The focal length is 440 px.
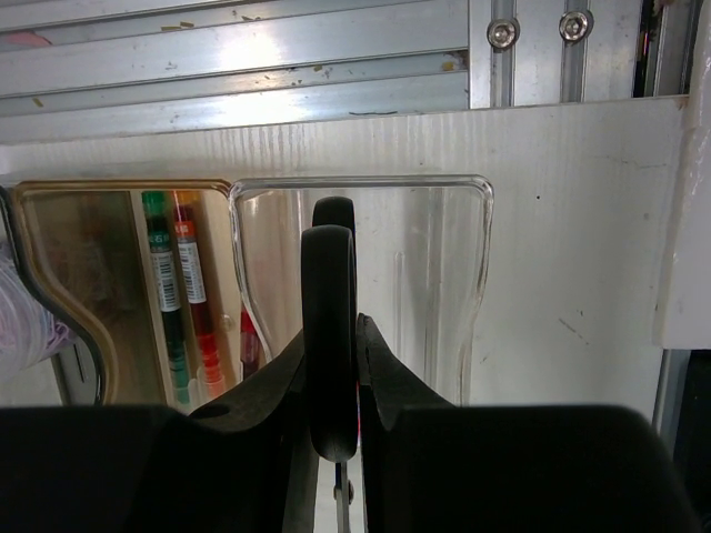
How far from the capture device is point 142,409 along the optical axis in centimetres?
3.4

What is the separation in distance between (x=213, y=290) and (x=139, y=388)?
6.4cm

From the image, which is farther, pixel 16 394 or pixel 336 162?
pixel 16 394

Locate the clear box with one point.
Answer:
[433,289]

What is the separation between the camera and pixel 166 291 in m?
0.210

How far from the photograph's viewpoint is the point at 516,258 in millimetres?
197

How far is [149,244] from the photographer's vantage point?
21.0 cm

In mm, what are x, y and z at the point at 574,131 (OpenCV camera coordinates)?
(89, -57, 179)

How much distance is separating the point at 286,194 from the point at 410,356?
0.325ft

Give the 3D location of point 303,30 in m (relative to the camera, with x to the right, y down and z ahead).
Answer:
(-0.025, -0.109, 0.199)

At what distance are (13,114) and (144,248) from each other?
10.8 cm

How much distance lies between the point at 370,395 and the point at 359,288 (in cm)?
13.0

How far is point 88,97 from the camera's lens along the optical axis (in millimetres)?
221

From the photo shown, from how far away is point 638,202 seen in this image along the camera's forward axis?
183 mm

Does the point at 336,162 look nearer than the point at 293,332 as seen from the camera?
Yes

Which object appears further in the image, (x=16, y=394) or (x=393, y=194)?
(x=16, y=394)

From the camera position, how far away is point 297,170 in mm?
199

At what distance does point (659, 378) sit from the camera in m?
0.205
